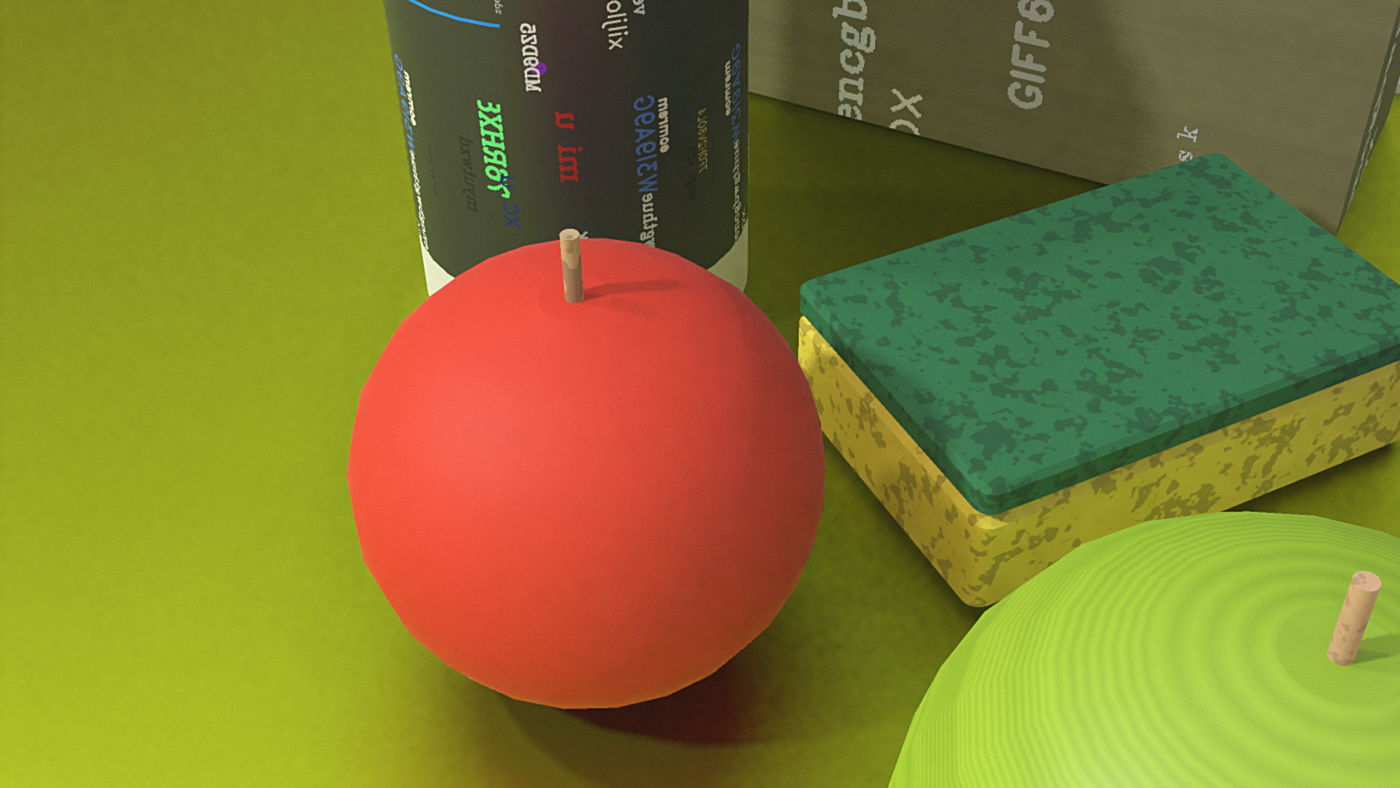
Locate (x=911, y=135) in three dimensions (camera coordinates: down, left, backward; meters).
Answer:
(-0.057, -0.046, -0.369)

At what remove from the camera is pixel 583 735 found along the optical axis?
0.246 metres

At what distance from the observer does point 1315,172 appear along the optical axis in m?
0.327

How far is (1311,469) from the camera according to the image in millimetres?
281

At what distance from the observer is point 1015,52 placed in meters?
0.344

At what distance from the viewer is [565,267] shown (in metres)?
0.218

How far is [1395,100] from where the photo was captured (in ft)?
1.234

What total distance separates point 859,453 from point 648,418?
0.077 metres

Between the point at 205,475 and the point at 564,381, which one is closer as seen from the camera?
the point at 564,381

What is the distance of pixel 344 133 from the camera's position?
1.224ft

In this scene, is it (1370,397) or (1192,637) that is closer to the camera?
(1192,637)

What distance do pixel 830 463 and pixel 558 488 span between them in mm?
89

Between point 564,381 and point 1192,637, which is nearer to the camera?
point 1192,637

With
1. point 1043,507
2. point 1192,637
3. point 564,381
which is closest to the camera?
point 1192,637

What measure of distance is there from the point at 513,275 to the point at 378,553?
4.2 cm

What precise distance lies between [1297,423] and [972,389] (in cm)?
5.5

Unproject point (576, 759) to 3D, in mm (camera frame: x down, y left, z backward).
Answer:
(53, 18, -243)

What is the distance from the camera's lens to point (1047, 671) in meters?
0.166

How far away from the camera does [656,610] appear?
0.708 feet

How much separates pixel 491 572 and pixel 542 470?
1.5 centimetres

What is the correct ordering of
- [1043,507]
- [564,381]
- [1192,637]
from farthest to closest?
[1043,507] → [564,381] → [1192,637]

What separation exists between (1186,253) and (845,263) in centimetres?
7.1

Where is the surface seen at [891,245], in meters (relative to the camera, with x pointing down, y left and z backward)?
(-0.030, -0.038, -0.338)
